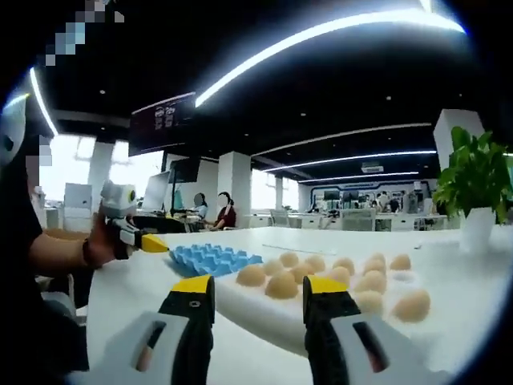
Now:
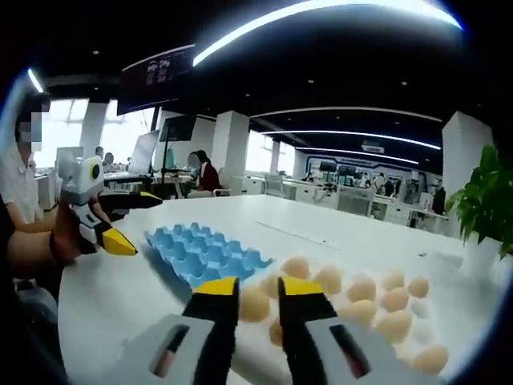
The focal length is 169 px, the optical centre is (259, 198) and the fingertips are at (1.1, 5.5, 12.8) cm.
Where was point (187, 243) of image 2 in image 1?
[203, 253]
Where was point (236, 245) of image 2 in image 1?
[242, 253]
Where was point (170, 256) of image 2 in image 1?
[190, 260]
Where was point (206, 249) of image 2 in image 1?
[218, 255]
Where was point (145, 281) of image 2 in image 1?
[170, 278]
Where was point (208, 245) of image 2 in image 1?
[219, 254]
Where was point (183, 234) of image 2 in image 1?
[200, 249]
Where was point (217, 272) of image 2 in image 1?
[228, 268]
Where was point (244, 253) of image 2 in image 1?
[249, 258]
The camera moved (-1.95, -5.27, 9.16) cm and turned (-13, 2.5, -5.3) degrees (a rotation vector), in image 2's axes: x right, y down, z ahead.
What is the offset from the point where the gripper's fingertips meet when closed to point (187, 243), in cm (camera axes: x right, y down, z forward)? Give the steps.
In image 1: (203, 253)
Lens distortion: small
Corrected for the turn = (203, 253) rotated by (13, -2.5, 5.3) degrees = (194, 208)
Disparity in y = 208 - 243 = -35 px
Pixels from centre = 208 - 198 = 10 px
Depth = (focal length * move down - pixels from centre * move ahead) / disparity = (169 * (-5.27) - 10 * 9.16) / (-35) = (-890.63 - 91.6) / (-35) = -982.23 / (-35) = 28.1 cm
Right of the camera ≈ -12.9 cm
Down from the camera ≈ 8.1 cm
From the fingertips = (right, down, depth) - fingertips = (-12.9, 8.1, 28.1) - (1.1, 5.5, 12.8) = (-14.0, 2.6, 15.3) cm
Would the fingertips close on that exact spot? no
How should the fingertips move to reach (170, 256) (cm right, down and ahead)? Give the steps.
In image 1: (190, 260)
Lens distortion: large, but it mostly cancels out here
Corrected for the turn = (190, 260) rotated by (13, -2.5, 5.3) degrees = (181, 213)
Disparity in y = 213 - 256 = -43 px
Pixels from centre = 213 - 198 = 15 px
Depth = (focal length * move down - pixels from centre * move ahead) / disparity = (169 * (-5.27) - 15 * 9.16) / (-43) = (-890.63 - 137.4) / (-43) = -1028.03 / (-43) = 23.9 cm
Right of the camera ≈ -14.5 cm
Down from the camera ≈ 9.5 cm
From the fingertips = (right, down, depth) - fingertips = (-14.5, 9.5, 23.9) - (1.1, 5.5, 12.8) = (-15.6, 4.0, 11.1) cm
Would the fingertips close on that exact spot? no
